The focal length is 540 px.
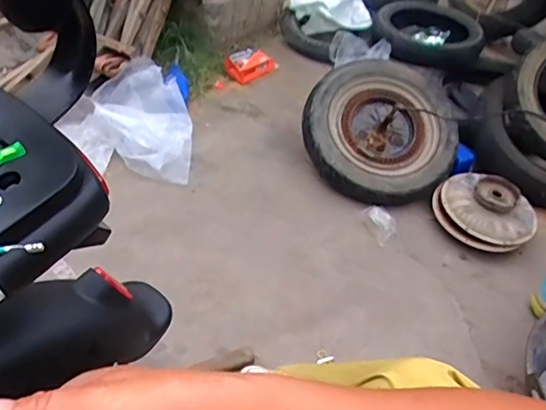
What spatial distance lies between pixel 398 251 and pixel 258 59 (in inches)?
28.12

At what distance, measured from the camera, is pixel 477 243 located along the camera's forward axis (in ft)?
3.742

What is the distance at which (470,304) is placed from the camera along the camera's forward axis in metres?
1.047

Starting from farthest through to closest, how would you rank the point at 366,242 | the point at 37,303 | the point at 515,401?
the point at 366,242, the point at 37,303, the point at 515,401

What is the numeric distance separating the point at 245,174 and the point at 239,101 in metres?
0.278

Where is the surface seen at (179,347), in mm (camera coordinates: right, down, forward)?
(-169, 255, 962)

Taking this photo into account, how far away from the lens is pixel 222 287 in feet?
3.401

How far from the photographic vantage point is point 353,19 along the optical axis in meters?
1.707

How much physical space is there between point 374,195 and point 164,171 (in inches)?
18.97

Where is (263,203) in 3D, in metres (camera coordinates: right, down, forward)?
(-0.022, -0.003, 1.214)

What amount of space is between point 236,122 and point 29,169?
3.574 ft

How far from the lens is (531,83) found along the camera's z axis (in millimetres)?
1380

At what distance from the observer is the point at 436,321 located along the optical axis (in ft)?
3.367

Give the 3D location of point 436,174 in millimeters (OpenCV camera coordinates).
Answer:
(362, -67, 1186)

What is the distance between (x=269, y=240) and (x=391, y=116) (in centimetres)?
40.5

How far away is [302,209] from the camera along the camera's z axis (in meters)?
1.202

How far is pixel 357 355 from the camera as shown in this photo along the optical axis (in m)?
0.968

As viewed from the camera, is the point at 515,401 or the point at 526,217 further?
the point at 526,217

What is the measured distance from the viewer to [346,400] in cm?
31.2

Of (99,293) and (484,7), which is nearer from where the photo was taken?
(99,293)

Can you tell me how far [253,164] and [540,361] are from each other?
2.400 feet

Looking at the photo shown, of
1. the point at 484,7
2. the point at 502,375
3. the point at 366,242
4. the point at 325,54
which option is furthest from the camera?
the point at 484,7

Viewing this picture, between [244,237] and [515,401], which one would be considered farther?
[244,237]
